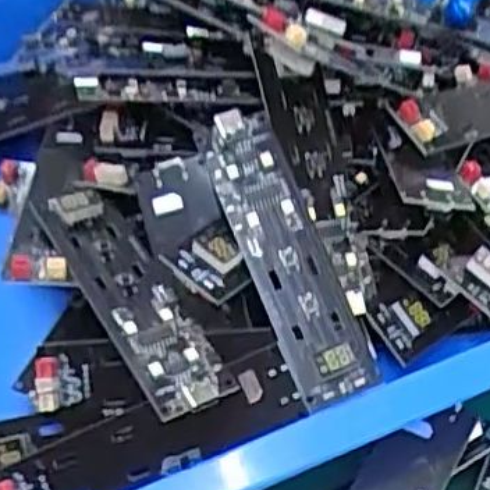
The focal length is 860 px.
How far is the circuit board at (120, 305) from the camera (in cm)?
25.3
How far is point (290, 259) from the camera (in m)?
0.248
